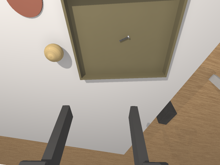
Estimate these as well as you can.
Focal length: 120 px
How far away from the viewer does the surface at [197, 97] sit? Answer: about 68.8in
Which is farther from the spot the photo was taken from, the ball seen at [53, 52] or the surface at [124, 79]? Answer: the surface at [124, 79]
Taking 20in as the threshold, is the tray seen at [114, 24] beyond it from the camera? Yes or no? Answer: no
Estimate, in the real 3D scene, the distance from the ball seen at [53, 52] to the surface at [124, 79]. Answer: about 10.4in
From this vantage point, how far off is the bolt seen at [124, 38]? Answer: about 14.7in
